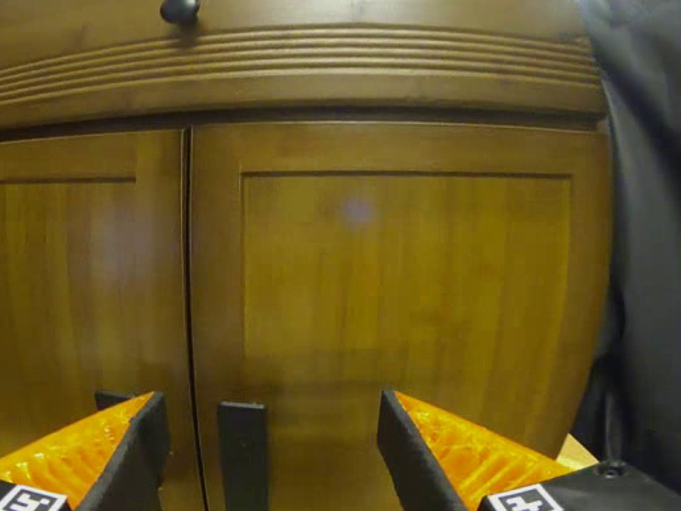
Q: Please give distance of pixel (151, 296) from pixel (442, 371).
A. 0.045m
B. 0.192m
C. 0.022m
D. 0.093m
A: B
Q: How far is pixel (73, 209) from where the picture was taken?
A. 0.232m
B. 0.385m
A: A
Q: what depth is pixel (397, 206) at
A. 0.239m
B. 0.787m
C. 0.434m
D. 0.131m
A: A
